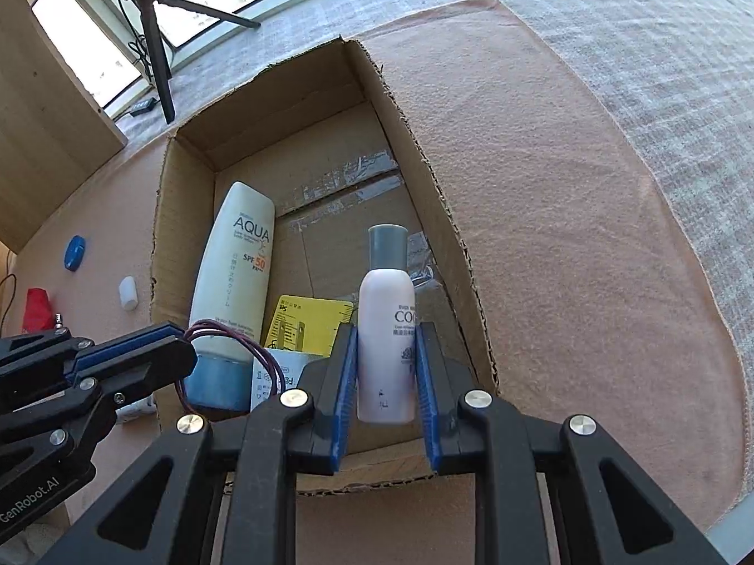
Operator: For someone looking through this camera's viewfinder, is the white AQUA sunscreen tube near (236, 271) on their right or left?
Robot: left
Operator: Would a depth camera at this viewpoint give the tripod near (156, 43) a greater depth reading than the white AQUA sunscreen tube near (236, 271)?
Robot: yes
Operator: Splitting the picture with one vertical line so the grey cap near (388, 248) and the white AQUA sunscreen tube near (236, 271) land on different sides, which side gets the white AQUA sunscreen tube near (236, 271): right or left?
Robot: left
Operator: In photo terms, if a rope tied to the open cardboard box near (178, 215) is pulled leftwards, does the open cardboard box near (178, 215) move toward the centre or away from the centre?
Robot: away from the centre
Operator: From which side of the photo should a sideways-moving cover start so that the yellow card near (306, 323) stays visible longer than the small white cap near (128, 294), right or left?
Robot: left
